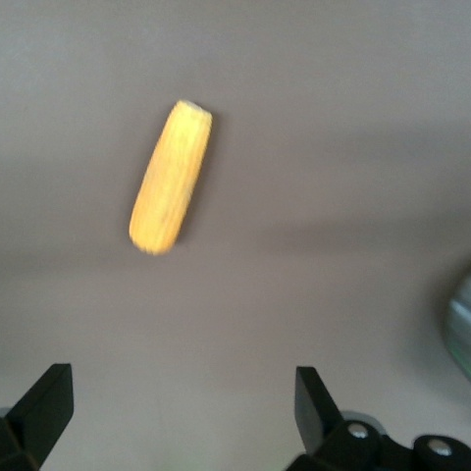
fingertip line-up move for the corn: 2.4 cm left and 10.3 cm up.
lens-to-corn distance: 36.5 cm.
